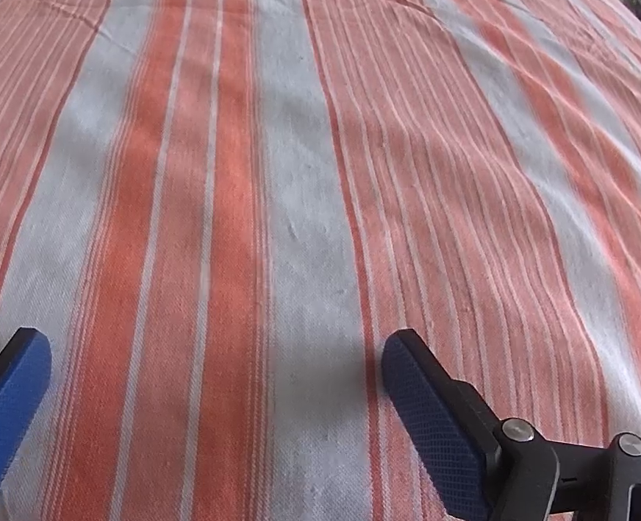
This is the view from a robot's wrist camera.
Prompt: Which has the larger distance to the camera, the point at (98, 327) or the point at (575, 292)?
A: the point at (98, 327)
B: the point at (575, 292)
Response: B

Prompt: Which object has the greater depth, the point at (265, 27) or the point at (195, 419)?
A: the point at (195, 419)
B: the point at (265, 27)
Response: B

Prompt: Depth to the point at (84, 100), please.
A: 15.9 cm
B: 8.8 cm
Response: A

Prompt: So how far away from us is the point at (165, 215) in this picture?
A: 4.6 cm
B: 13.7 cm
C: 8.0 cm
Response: B

